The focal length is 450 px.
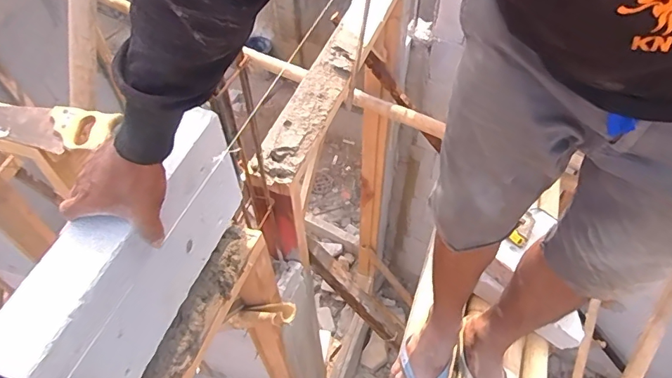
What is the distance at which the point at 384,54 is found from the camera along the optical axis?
4.991 feet

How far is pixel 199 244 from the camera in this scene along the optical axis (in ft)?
2.172

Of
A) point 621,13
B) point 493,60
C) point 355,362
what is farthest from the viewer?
point 355,362

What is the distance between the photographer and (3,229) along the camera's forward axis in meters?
1.413

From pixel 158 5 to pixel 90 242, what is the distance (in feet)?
0.879

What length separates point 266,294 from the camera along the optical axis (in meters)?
0.936

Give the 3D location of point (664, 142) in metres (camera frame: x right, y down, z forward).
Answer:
(0.321, -0.046, 0.435)

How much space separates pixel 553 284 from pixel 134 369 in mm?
640

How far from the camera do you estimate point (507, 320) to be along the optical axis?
854 mm

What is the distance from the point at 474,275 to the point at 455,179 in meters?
0.290

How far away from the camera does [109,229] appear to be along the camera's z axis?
1.647ft

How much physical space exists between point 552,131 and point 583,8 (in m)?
0.297

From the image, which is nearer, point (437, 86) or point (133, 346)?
point (133, 346)

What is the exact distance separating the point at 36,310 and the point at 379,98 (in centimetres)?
142.8

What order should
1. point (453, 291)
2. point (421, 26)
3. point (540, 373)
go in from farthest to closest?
point (421, 26) → point (540, 373) → point (453, 291)

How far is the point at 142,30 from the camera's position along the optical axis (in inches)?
15.42

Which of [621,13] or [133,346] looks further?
[133,346]

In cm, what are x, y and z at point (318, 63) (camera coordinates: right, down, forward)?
(-4.2, -30.3, 109.3)

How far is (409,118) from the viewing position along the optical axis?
1614 mm

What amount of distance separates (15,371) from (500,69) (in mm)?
560

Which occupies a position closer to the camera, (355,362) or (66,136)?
(66,136)

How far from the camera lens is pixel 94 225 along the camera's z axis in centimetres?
50.4

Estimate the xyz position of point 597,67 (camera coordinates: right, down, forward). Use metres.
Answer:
(0.170, -0.079, 0.291)
